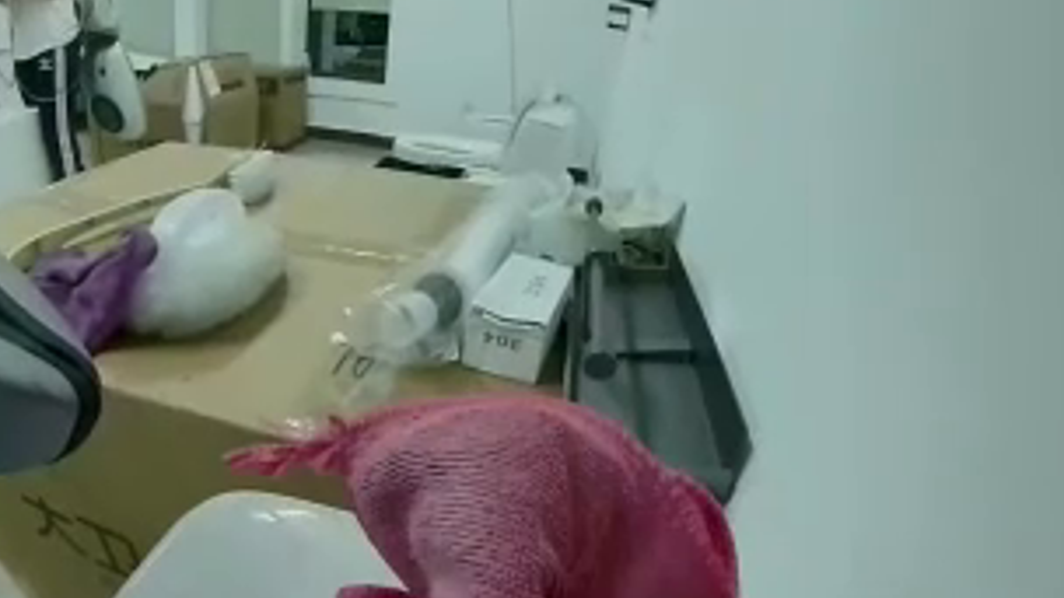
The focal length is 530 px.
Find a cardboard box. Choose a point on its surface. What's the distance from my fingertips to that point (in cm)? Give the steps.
Where the fingertips would meet: pixel (472, 597), depth ≈ 10.7 cm
Cardboard box: pixel (516, 316), depth ≈ 36.0 cm
Forward = object depth - fingertip depth = 36.0 - 10.7 = 25.3 cm
Right of the fingertips ≈ 1.5 cm
Down from the fingertips ≈ -7.6 cm
Straight-line distance = √(forward² + right² + down²) = √(25.3² + 1.5² + (-7.6)²) = 26.5 cm
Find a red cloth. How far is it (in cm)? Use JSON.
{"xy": [523, 515], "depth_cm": 10.0}
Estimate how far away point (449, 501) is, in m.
0.102
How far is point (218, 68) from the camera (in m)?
2.472
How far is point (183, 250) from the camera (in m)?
0.344
